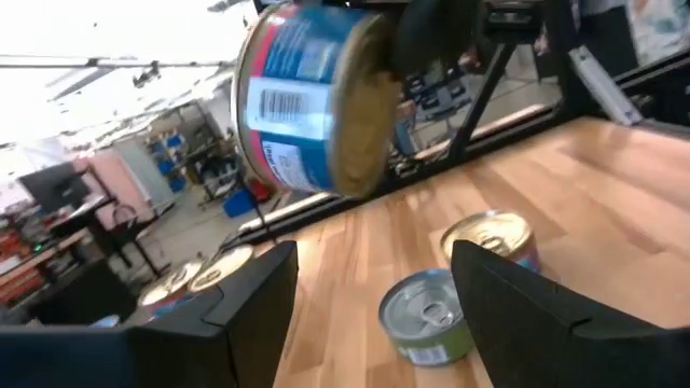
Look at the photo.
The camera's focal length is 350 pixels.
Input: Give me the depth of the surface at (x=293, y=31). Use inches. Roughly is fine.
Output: ~5 inches
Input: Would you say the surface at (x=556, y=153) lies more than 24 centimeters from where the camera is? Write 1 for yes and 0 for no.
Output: 1
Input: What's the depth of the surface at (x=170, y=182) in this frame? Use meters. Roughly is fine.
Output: ~4.96 meters
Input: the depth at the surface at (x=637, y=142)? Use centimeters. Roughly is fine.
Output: ~44 centimeters
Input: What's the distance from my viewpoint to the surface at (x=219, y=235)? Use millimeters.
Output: ~4185 millimeters
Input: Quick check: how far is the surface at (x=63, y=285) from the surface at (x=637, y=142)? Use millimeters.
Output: ~3700 millimeters
